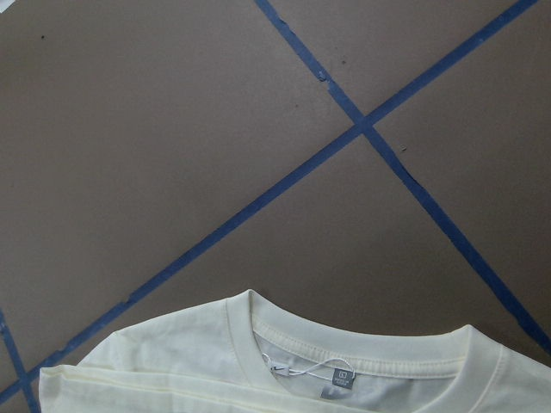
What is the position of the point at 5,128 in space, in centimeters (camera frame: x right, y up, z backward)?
(-30.5, 8.6, -44.7)

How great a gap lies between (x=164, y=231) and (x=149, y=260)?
30 millimetres

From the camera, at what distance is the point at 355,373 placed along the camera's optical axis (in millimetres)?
296

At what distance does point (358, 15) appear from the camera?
0.35 meters

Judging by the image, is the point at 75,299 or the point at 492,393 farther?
the point at 75,299

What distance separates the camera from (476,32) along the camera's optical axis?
319mm

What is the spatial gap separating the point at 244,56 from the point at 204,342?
0.26m

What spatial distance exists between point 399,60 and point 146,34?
10.15 inches

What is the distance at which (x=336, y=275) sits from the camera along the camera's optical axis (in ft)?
1.03

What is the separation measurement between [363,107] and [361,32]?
0.07 metres

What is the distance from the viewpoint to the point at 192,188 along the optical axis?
364 mm

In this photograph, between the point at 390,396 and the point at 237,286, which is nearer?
the point at 390,396

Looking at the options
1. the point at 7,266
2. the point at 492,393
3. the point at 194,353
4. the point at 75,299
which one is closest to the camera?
the point at 492,393

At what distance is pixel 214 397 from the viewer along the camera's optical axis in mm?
318

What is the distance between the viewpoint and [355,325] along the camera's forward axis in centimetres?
30.3

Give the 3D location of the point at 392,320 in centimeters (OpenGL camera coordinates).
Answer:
(8.6, -8.6, -29.7)

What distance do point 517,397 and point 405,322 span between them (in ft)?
0.28

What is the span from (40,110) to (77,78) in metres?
0.05

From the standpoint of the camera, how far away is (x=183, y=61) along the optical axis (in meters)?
0.40

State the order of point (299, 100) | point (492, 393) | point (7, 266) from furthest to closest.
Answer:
point (7, 266)
point (299, 100)
point (492, 393)

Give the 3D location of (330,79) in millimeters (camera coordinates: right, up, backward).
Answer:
(47, 110, -347)

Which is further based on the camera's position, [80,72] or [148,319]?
[80,72]

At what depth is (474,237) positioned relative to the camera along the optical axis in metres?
0.29
